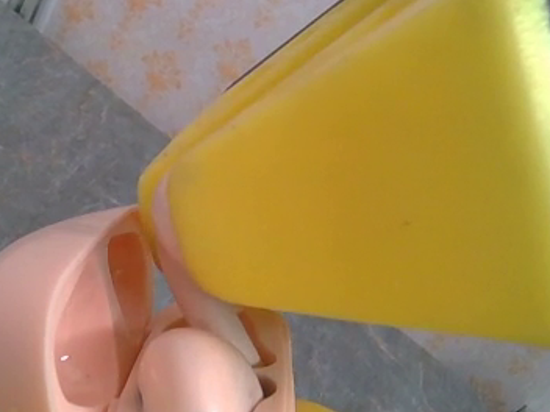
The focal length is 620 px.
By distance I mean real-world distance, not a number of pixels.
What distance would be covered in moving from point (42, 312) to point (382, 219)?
35 mm

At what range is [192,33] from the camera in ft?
2.260

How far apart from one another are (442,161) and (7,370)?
4.8cm

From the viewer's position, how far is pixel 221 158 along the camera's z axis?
0.198 ft

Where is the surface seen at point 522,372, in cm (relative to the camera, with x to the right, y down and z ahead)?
(24.7, 16.8, 65.5)

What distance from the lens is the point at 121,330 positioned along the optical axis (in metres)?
0.081

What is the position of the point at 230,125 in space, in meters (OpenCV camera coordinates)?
(-0.005, -0.008, 0.062)

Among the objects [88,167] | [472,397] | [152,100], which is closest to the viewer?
[88,167]

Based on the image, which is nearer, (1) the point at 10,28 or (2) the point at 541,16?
(2) the point at 541,16

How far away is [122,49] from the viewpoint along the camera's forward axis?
2.370 feet

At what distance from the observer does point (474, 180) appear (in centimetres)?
5.4

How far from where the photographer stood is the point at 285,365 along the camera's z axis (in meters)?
0.080

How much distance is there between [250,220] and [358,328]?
541 mm

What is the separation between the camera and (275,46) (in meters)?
0.660

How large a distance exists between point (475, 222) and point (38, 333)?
1.68 inches

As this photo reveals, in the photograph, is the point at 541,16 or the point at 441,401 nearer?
the point at 541,16

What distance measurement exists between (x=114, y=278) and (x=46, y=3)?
0.746 meters

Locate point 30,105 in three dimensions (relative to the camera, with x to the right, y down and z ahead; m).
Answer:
(-0.225, -0.093, 0.542)

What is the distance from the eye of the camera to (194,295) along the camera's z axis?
0.261ft

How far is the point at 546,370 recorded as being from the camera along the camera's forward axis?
0.648 metres

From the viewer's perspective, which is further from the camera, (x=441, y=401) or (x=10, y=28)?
(x=10, y=28)

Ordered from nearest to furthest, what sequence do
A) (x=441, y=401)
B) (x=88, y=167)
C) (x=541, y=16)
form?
(x=541, y=16) < (x=88, y=167) < (x=441, y=401)

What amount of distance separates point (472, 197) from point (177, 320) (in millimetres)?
47
